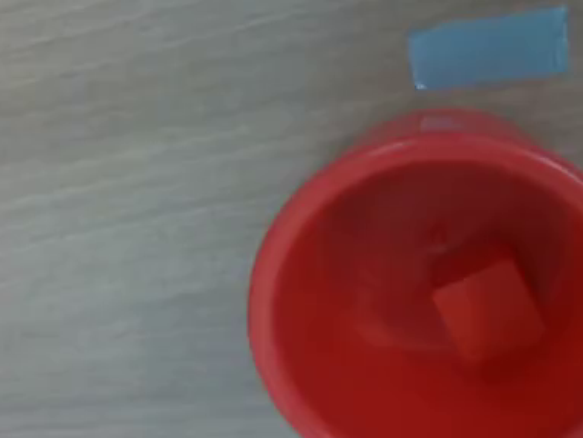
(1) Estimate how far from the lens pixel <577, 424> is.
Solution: Roughly 228 mm.
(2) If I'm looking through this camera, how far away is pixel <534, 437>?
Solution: Looks like 237 mm.
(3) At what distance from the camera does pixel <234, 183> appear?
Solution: About 297 mm from the camera.
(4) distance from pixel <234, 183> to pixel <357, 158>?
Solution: That's roughly 86 mm.
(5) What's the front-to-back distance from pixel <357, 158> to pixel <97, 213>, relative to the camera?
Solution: Estimated 90 mm.
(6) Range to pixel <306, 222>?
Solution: 225 mm, roughly.
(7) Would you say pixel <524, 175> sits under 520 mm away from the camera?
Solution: yes
